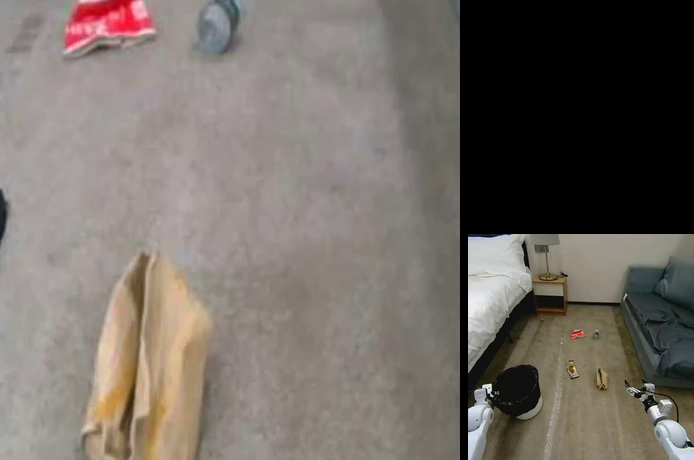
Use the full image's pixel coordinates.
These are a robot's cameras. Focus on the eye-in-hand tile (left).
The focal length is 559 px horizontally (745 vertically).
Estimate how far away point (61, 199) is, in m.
0.719
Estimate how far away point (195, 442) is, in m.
0.459
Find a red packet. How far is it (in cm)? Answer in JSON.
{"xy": [107, 16], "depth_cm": 100.9}
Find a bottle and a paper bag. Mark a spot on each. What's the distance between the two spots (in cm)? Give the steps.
Bottle: pixel (219, 16), depth ≈ 92.0 cm
Paper bag: pixel (147, 379), depth ≈ 45.0 cm
Offset across the image ≈ 35.4 cm
Depth offset = 92.0 - 45.0 = 47.0 cm
Distance = √(offset across the image² + depth offset²) = √(35.4² + 47.0²) = 58.8 cm
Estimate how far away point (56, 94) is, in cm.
90.8
